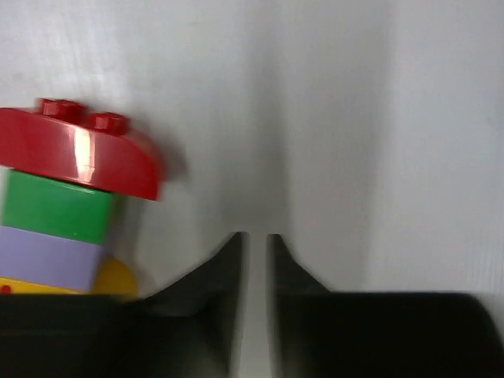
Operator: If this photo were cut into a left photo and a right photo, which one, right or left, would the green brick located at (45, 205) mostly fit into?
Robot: left
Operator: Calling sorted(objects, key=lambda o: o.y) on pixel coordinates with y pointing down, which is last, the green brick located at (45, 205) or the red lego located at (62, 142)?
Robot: the green brick
